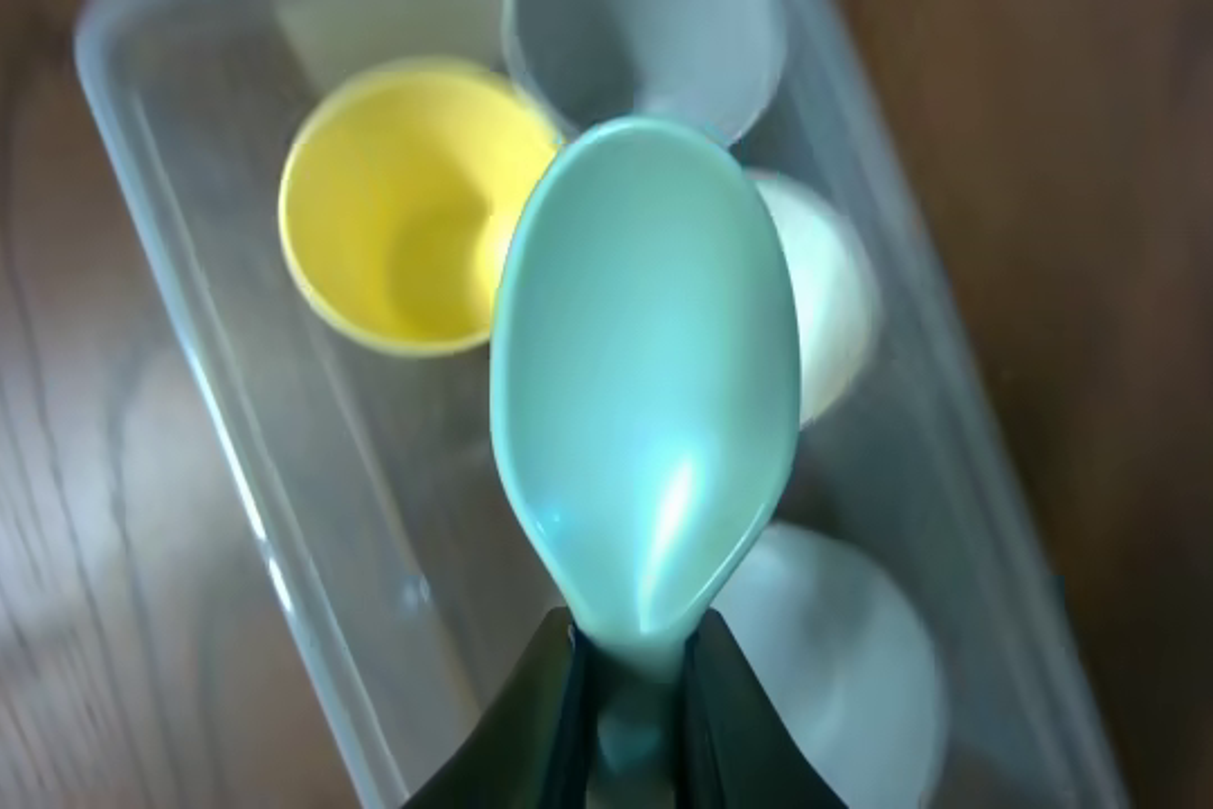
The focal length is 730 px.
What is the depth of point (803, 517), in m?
0.293
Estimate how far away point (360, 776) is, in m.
0.265
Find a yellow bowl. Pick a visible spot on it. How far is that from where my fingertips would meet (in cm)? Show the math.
Where the fingertips would meet: pixel (625, 669), depth ~ 9.5 cm
Yellow bowl: pixel (421, 153), depth ~ 21.4 cm
Forward = object depth - fingertip depth = 21.4 - 9.5 = 11.9 cm
Right of the fingertips ~ -6.0 cm
Down from the fingertips ~ -10.8 cm
Total distance = sqrt(forward**2 + right**2 + down**2) = sqrt(11.9**2 + (-6.0)**2 + (-10.8)**2) = 17.2 cm
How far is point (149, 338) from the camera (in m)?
0.260
